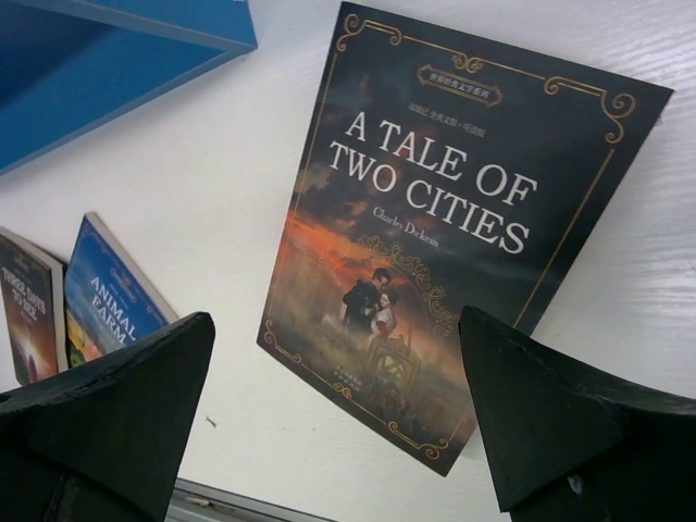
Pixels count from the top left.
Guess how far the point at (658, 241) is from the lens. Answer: 17.5 centimetres
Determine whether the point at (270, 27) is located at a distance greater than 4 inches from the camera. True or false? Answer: true
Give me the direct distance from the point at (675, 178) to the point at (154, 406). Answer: 19.9 centimetres
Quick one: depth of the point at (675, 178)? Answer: 16.7 centimetres
